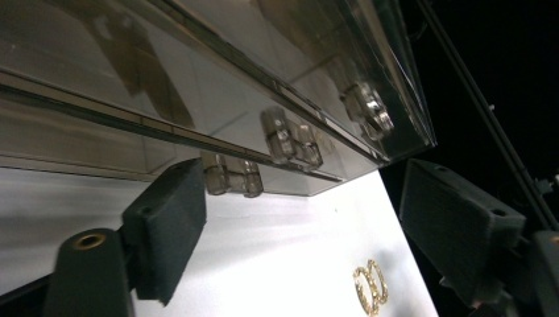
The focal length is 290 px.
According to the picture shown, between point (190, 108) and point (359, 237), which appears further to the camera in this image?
point (359, 237)

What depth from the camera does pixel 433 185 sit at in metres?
0.081

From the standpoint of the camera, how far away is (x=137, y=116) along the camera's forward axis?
79 millimetres

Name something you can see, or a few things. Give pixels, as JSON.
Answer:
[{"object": "small clear drawer knobs", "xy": [231, 178]}]

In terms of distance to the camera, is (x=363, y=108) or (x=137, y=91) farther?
(x=363, y=108)

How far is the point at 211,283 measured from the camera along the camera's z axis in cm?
12.8

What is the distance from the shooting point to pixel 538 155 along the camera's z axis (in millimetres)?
998

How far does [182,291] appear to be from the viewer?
0.114 m

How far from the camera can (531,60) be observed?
1044mm

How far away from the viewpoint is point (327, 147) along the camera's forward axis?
0.139 m

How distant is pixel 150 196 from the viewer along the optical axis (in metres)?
0.067

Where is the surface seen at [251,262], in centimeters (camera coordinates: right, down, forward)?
(-1.5, 5.6, 15.5)

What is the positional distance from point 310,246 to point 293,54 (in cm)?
17.3

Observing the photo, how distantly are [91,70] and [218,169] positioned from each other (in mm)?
64

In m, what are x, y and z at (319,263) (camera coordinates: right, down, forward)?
(0.031, 0.081, 0.220)

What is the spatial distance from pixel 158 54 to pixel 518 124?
4.371ft

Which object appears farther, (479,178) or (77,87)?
(479,178)
